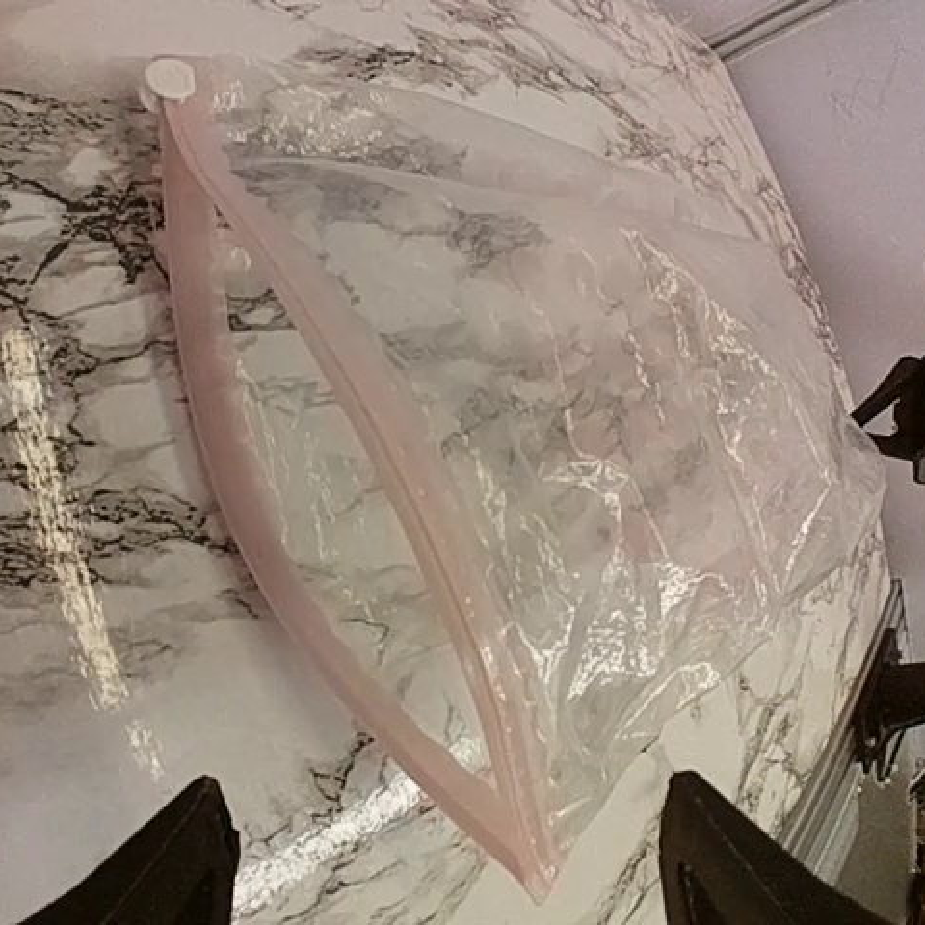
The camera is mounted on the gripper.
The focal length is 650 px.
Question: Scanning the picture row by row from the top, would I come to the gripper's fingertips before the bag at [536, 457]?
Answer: No

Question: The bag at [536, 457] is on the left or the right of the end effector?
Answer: Right

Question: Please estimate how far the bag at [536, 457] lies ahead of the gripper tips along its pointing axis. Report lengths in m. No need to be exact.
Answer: Approximately 0.16 meters

